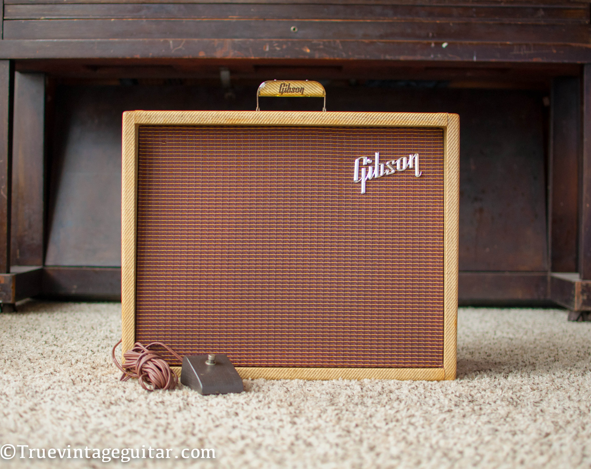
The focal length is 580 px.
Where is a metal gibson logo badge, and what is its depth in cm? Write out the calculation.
Location: (382, 168)
Opposite edges: (353, 173), (418, 162)
Size in the image = sqrt((418 - 353)^2 + (173 - 162)^2) = 66 px
Actual size ≈ 10.2 cm
Distance from the camera = focal length * actual size / size in the image = 580 * 10.2 / 66 = 89.6 cm
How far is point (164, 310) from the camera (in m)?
0.897
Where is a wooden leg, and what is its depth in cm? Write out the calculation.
Location: (29, 169)
Opposite edges: (27, 263), (29, 74)
Size in the image = sqrt((29 - 27)^2 + (263 - 74)^2) = 189 px
Actual size ≈ 51.2 cm
Distance from the camera = focal length * actual size / size in the image = 580 * 51.2 / 189 = 157.1 cm
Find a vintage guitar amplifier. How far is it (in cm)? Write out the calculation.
Location: (294, 240)
Opposite edges: (124, 214), (455, 264)
Size in the image = sqrt((455 - 124)^2 + (264 - 214)^2) = 335 px
Actual size ≈ 51.9 cm
Distance from the camera = focal length * actual size / size in the image = 580 * 51.9 / 335 = 89.9 cm
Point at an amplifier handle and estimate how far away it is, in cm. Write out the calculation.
Location: (291, 90)
Opposite edges: (256, 90), (325, 91)
Size in the image = sqrt((325 - 256)^2 + (91 - 90)^2) = 69 px
Actual size ≈ 11.0 cm
Distance from the camera = focal length * actual size / size in the image = 580 * 11.0 / 69 = 92.5 cm
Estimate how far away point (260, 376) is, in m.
0.890
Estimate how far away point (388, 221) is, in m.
0.903
